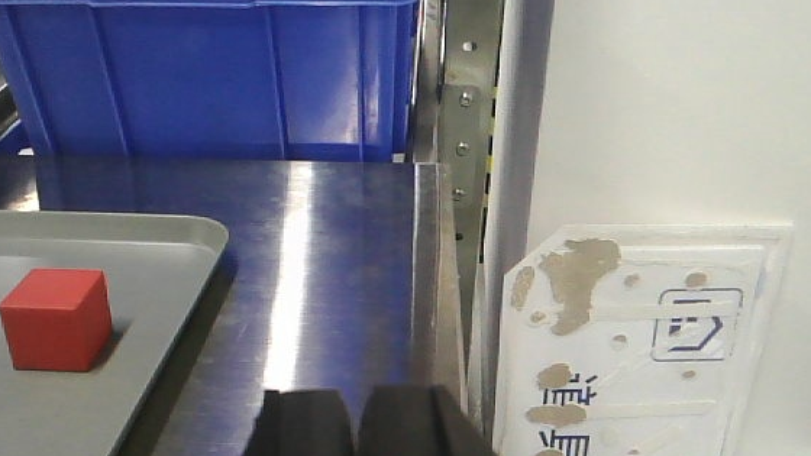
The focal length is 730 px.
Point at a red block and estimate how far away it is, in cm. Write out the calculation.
Location: (55, 320)
Edge pixels: (55, 269), (55, 371)
Span in pixels = 371 − 269 = 102 px
Real span ≈ 4.7 cm
Distance = focal length × real span ÷ span in pixels = 730 × 4.7 ÷ 102 = 33.6 cm
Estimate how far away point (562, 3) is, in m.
0.696
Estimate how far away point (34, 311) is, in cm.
31.9
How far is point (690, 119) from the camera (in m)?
0.736
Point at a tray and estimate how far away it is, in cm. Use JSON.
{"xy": [168, 229], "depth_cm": 43.9}
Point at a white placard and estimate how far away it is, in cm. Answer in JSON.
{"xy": [630, 382], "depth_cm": 86.0}
